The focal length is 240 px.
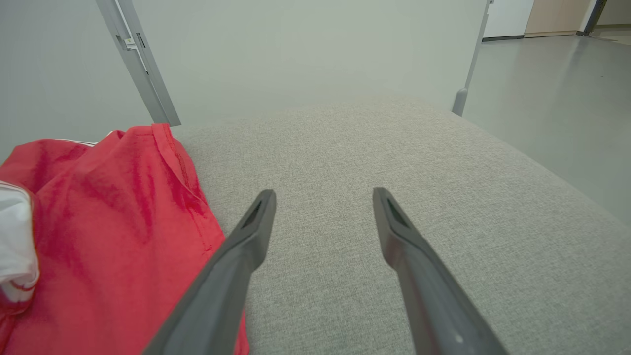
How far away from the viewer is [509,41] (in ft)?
11.365

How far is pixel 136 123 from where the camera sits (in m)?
0.695

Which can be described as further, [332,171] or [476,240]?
[332,171]

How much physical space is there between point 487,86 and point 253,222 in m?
2.815

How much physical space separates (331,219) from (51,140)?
35.7 centimetres

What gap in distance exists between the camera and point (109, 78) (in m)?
0.617

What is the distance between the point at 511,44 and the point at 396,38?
3.969 m

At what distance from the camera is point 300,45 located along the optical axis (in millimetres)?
669

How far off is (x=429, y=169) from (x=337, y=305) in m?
0.187

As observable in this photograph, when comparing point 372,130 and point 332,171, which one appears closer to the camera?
point 332,171

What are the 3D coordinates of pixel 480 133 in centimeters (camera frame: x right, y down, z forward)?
(24.8, -6.5, 35.6)

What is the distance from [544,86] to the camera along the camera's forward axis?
2119mm

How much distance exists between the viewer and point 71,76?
1.944ft

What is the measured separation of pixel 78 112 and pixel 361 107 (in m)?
0.770

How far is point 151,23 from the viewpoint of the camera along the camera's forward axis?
1.865 ft

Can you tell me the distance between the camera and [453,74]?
0.819 meters

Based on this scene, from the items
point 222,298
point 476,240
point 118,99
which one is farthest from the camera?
point 118,99

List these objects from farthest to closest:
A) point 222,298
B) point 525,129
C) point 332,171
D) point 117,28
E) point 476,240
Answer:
1. point 525,129
2. point 117,28
3. point 332,171
4. point 476,240
5. point 222,298

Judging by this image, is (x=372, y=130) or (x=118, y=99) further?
(x=118, y=99)

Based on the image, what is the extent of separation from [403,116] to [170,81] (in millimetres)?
618

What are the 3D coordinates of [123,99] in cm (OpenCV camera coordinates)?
(-52.9, -21.5, 65.4)

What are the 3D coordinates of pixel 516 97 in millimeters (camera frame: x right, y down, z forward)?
(1722, -682, 2001)

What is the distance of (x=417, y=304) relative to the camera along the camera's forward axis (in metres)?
0.065
